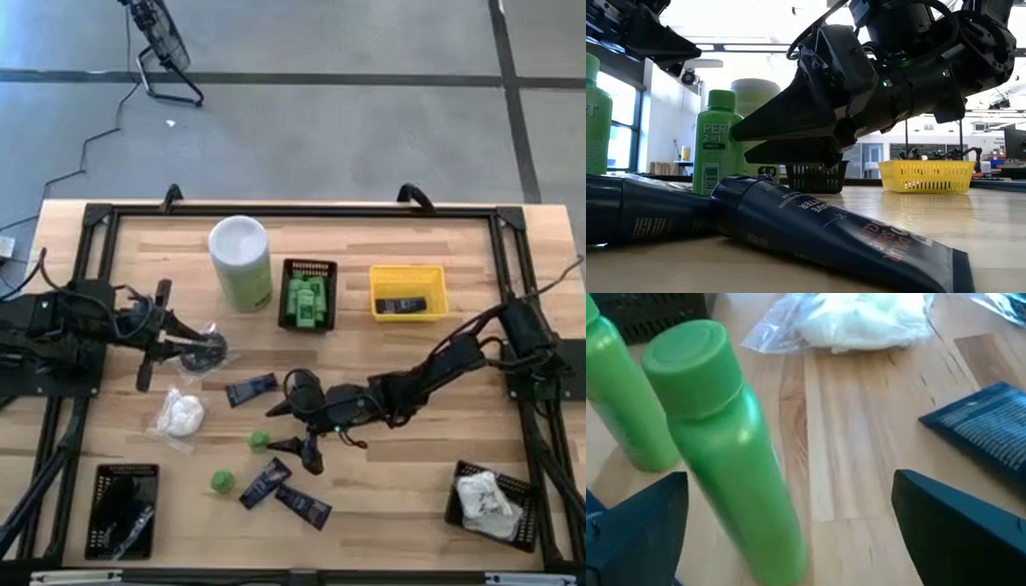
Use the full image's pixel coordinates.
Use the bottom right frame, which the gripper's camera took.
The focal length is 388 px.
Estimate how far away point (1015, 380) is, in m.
0.189
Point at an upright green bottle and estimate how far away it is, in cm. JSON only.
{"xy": [728, 466], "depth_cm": 9.9}
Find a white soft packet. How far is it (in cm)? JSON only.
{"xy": [867, 304], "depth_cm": 22.4}
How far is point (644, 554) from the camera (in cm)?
7.5
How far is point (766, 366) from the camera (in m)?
0.250
